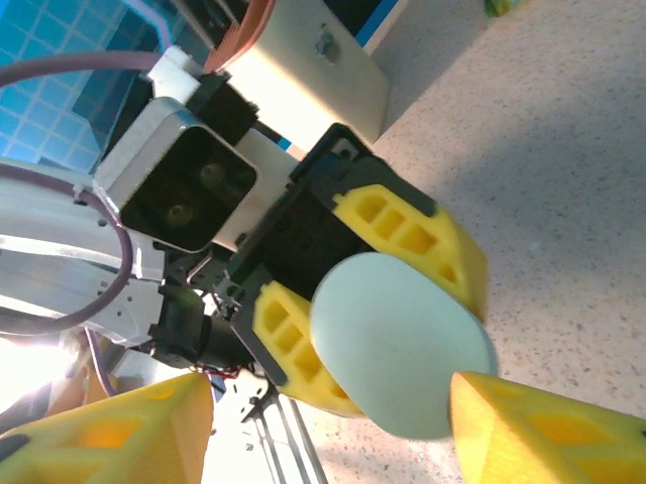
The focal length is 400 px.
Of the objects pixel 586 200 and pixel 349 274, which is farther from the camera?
pixel 586 200

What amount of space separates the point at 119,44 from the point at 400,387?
650 mm

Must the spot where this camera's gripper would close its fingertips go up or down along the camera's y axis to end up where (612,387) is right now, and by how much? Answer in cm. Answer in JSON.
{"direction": "down", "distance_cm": 5.6}

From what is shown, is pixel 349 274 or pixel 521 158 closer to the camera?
pixel 349 274

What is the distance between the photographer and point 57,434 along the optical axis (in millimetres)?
65

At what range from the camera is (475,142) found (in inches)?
15.92

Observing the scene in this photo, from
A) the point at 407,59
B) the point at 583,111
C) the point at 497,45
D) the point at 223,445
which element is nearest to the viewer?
the point at 583,111

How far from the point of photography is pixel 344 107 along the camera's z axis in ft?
1.571

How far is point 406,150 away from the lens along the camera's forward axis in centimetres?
47.4

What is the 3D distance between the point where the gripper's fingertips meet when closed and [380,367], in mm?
25

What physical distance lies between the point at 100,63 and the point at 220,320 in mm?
390

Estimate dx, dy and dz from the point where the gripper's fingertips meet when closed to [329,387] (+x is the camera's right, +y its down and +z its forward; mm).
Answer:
(0, 11, 33)

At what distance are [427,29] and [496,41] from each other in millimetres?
131

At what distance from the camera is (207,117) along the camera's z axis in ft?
0.441

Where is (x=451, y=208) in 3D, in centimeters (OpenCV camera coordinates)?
(12.7, -3.8, 39.4)

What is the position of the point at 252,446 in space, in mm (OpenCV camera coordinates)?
(-83, 232, 454)

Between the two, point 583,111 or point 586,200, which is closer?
point 586,200

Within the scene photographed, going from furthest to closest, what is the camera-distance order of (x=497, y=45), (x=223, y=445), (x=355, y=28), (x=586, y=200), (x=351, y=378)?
(x=355, y=28)
(x=223, y=445)
(x=497, y=45)
(x=586, y=200)
(x=351, y=378)

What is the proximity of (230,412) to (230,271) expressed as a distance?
15.75 inches

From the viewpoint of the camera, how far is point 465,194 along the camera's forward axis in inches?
15.27

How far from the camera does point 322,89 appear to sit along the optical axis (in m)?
0.454

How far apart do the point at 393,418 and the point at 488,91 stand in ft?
1.341

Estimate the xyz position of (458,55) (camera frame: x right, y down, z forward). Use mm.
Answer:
(162, -229, 473)

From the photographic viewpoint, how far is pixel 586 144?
0.323 m

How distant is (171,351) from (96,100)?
40.6 centimetres

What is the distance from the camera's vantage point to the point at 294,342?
0.143 meters

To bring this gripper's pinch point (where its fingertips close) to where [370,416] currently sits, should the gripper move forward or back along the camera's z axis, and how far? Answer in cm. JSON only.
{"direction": "forward", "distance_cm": 1.9}
